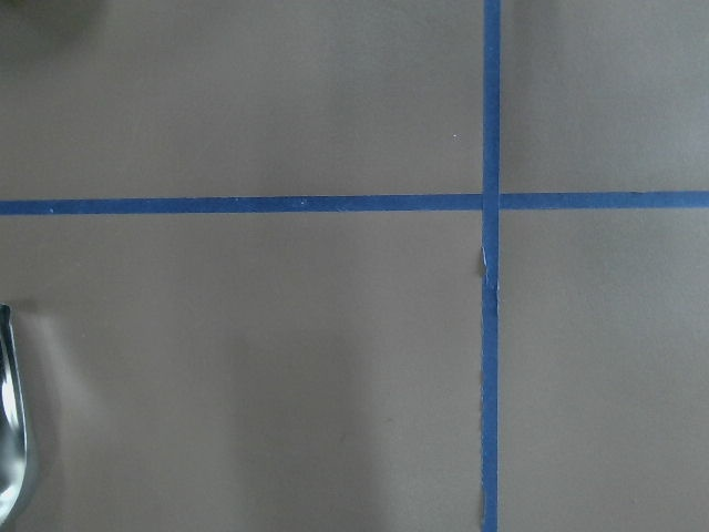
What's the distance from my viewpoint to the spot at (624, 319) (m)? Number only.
0.315

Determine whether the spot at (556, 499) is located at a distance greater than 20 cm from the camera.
Yes.

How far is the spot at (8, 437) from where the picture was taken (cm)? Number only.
32.7

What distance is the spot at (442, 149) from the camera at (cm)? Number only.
32.1

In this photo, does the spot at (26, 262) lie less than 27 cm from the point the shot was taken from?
No.

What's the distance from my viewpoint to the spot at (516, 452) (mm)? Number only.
322

